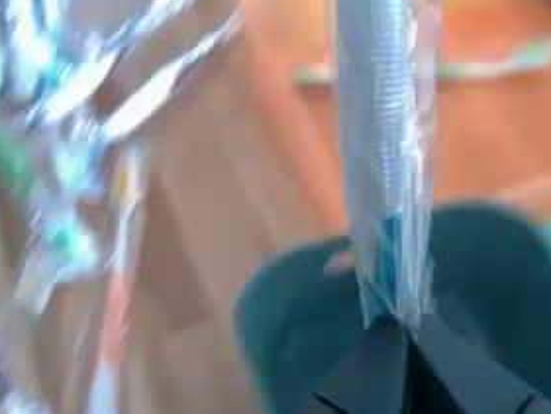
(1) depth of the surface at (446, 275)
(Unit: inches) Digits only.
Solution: 12.4
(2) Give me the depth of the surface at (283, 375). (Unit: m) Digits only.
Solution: 0.312
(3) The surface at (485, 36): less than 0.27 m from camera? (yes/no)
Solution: no
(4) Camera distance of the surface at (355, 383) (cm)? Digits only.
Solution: 7.6
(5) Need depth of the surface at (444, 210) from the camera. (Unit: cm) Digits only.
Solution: 27.9
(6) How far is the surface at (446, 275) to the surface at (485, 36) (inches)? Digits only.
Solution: 8.2
